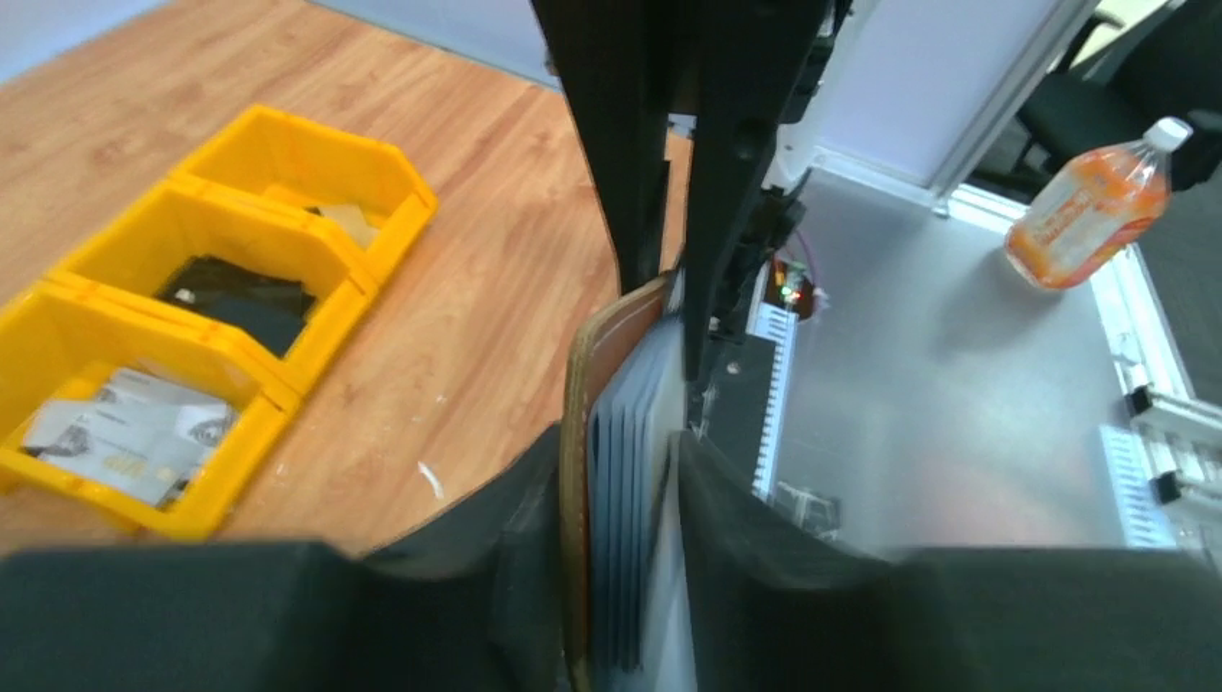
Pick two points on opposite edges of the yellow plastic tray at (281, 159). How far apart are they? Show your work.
True span ≈ 18.8 cm
Opposite edges: (224, 130), (420, 233)
Apparent span = √((420 − 224)² + (233 − 130)²) = 221 px
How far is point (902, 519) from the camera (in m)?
0.527
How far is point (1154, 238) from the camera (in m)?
2.543
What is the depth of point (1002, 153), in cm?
250.5
